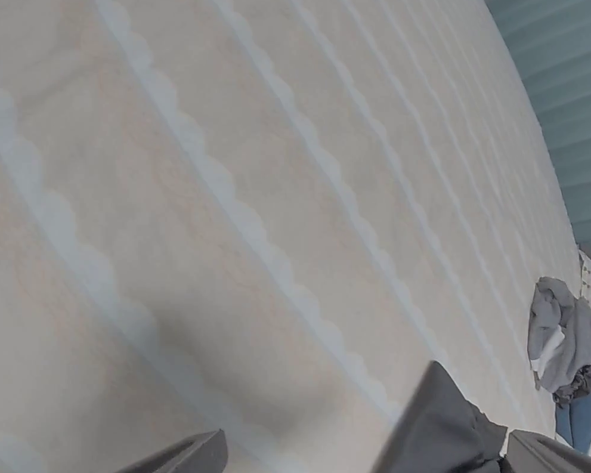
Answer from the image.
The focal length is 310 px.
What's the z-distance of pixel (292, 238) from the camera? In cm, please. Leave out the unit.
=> 19.0
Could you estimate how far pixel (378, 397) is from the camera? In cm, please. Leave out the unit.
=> 19.7
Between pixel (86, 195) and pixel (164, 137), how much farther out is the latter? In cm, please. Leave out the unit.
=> 2.7
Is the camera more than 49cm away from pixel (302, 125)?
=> No
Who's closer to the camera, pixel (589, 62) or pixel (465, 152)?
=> pixel (465, 152)
